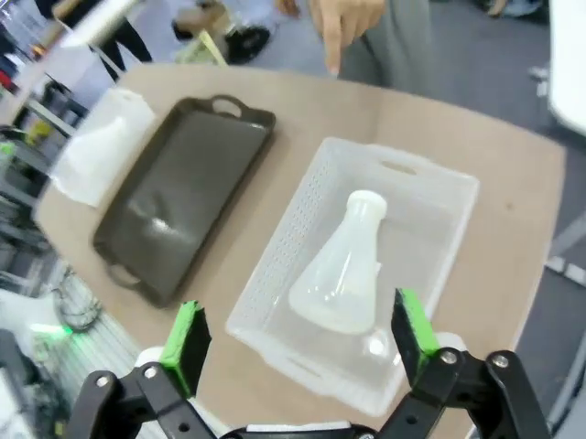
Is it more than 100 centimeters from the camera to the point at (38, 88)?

yep

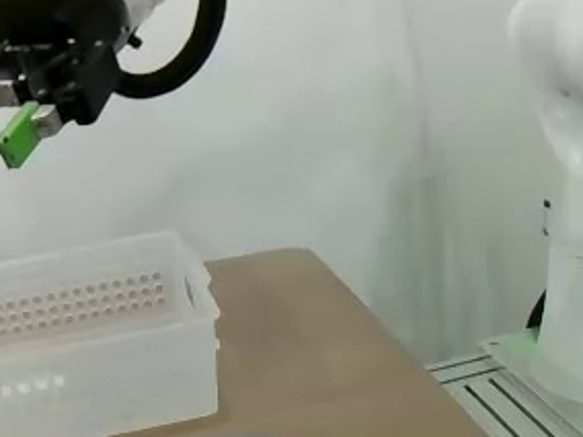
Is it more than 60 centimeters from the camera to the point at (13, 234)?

yep

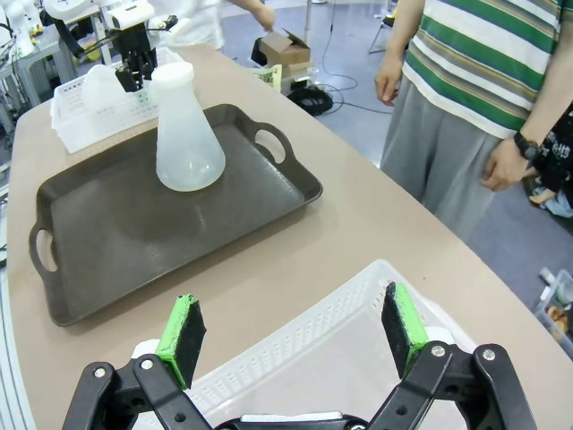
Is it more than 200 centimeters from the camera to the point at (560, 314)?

nope

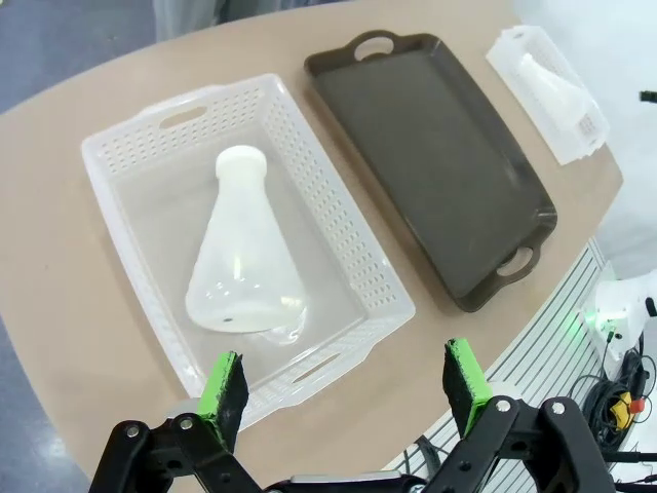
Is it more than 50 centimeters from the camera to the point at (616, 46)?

yep

